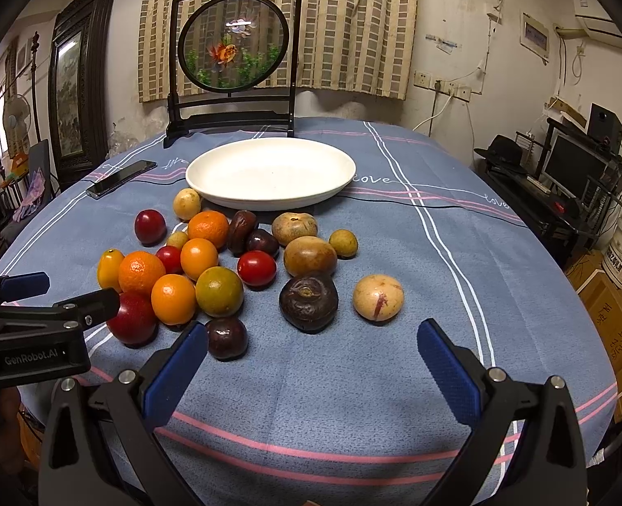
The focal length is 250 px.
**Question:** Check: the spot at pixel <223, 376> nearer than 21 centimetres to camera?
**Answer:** Yes

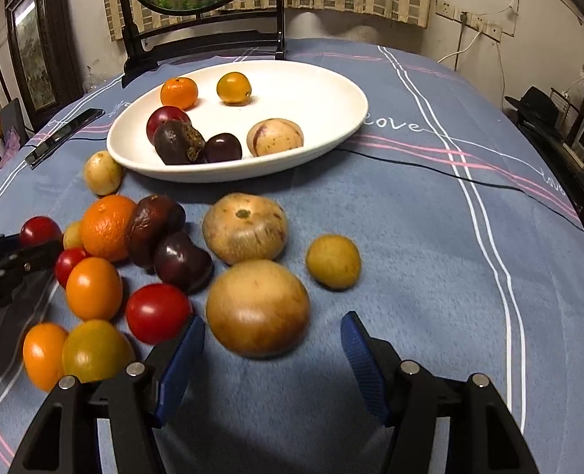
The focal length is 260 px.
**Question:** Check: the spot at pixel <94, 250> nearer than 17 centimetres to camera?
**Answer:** Yes

